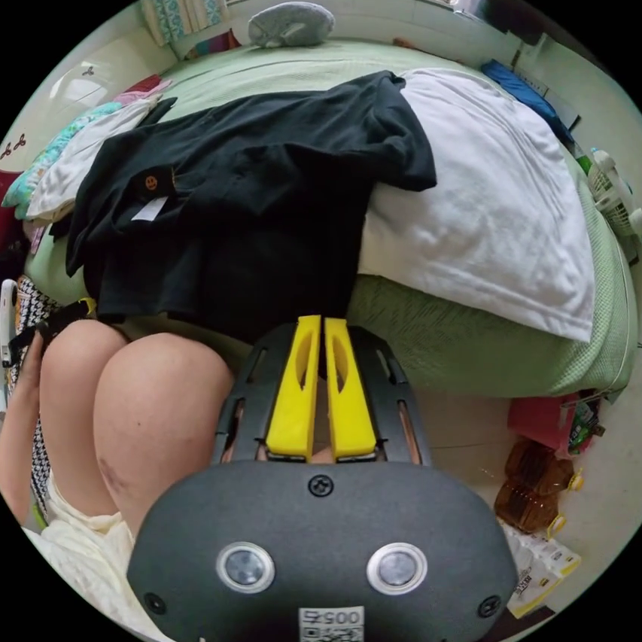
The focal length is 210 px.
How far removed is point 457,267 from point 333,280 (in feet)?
0.34

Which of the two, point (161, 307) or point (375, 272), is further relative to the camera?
point (161, 307)

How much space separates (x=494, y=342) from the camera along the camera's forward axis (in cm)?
17.6

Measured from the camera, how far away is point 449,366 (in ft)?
0.64

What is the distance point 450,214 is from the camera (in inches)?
5.32

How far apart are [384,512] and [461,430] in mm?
843

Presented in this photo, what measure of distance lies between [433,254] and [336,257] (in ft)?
0.25

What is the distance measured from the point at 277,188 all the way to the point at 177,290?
138 millimetres

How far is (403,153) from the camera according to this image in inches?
3.90

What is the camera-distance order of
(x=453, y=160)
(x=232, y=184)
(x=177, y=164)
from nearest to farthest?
(x=453, y=160)
(x=232, y=184)
(x=177, y=164)

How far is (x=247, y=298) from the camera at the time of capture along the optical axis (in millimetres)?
183

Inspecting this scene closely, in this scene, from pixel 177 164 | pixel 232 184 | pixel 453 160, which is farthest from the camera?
pixel 177 164

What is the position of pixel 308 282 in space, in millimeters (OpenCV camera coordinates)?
(-11, -32, 171)

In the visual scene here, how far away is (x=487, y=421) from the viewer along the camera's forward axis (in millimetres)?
605

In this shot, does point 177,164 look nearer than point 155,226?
No

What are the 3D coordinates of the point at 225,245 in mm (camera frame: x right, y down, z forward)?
(-92, -72, 184)

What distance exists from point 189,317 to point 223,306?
43 millimetres

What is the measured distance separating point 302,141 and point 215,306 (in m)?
0.22

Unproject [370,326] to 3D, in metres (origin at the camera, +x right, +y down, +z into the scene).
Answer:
(0.045, 0.004, 0.188)

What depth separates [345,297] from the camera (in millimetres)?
171

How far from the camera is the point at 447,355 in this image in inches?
7.51

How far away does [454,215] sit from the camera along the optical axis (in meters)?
0.14

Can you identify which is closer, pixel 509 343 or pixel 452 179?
pixel 452 179
